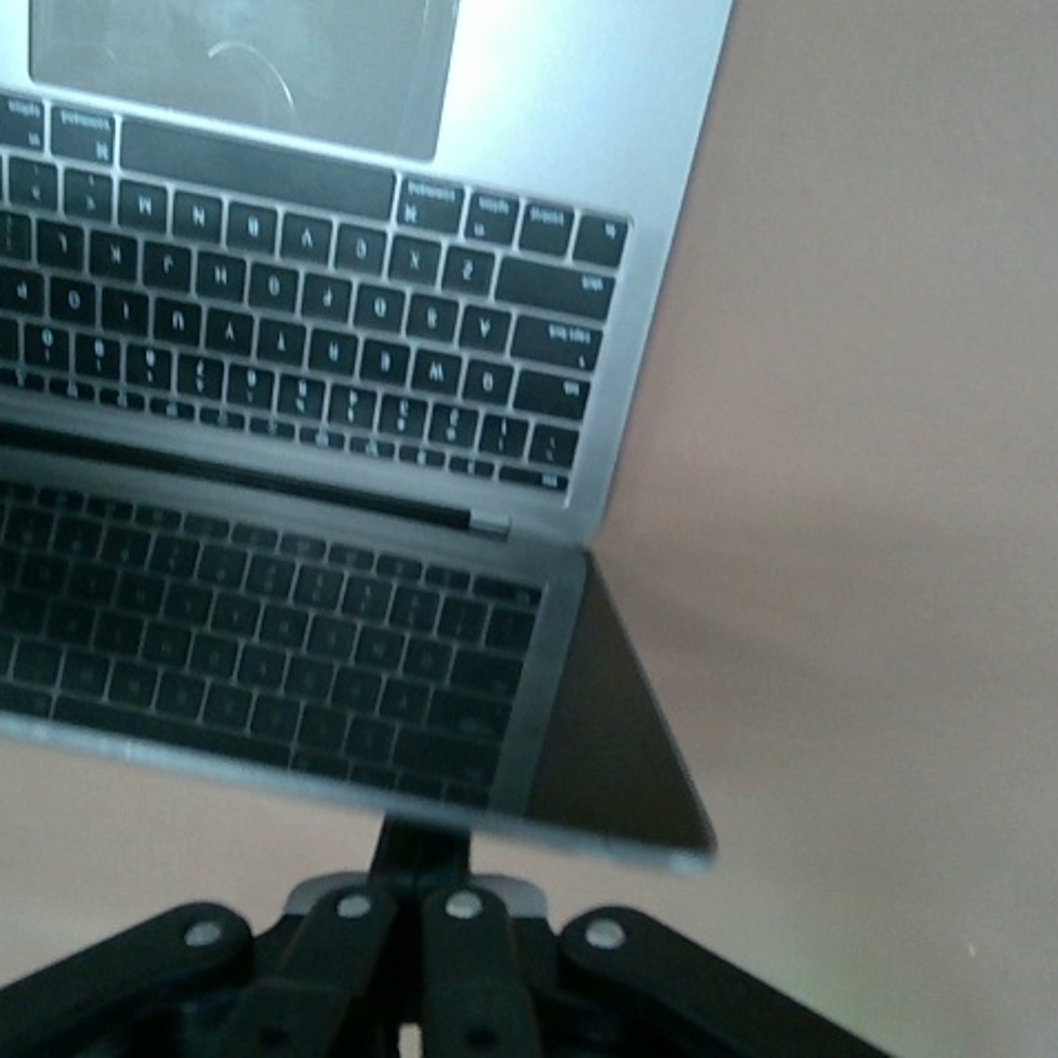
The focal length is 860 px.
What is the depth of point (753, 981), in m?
0.100
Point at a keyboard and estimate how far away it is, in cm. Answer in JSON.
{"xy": [38, 247], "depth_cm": 29.9}
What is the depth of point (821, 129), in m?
0.288
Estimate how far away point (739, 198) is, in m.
0.296
